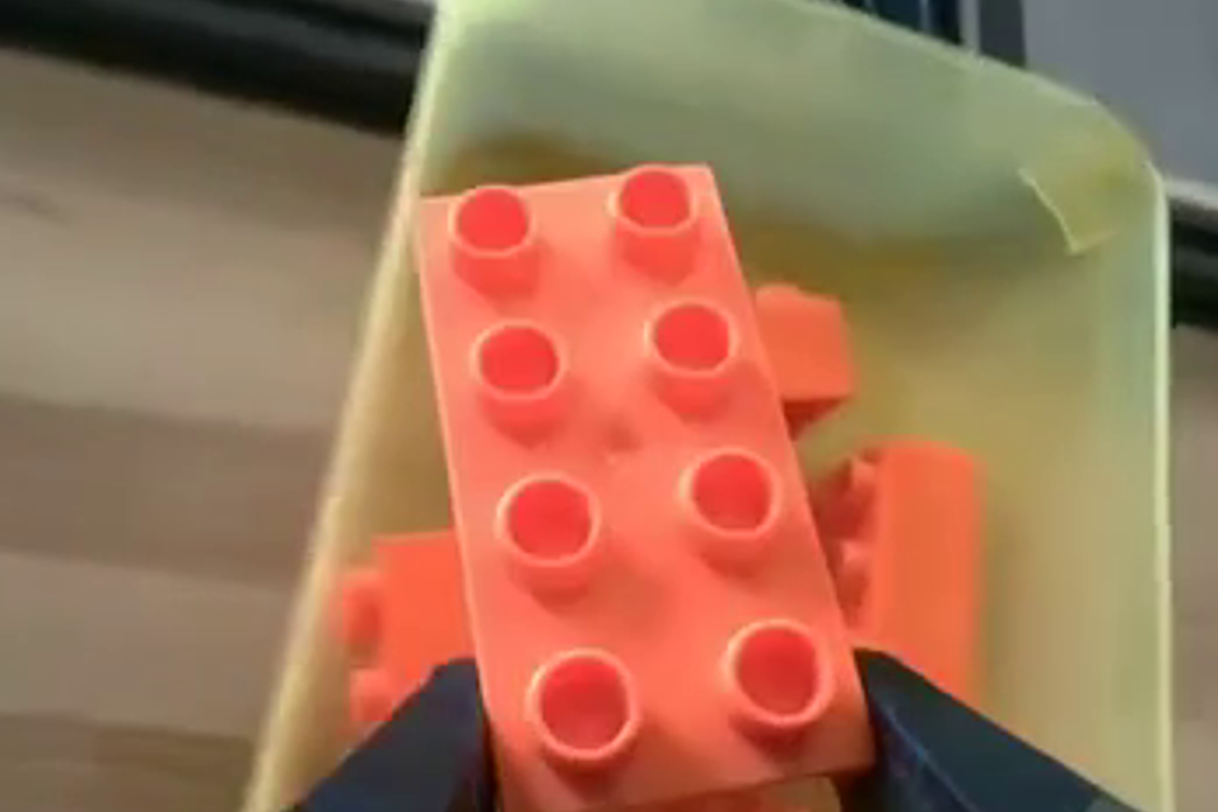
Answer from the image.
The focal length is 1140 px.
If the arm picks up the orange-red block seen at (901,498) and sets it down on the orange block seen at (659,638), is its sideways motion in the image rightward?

no

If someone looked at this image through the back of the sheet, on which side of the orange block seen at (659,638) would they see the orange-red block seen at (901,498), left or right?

left

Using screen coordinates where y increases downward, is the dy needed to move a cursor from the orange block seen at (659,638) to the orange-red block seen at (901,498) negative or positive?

negative

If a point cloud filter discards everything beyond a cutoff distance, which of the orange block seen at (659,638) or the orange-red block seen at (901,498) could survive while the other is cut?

the orange block

